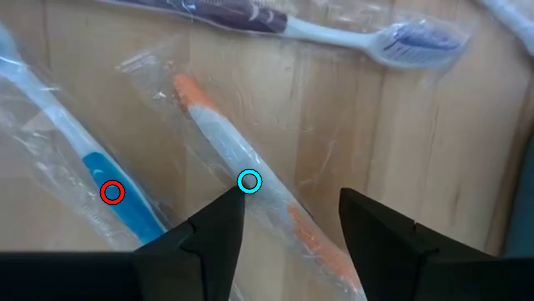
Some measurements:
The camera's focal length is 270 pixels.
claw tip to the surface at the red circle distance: 0.07 m
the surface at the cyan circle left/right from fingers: 0.02 m to the left
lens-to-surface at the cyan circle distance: 0.11 m
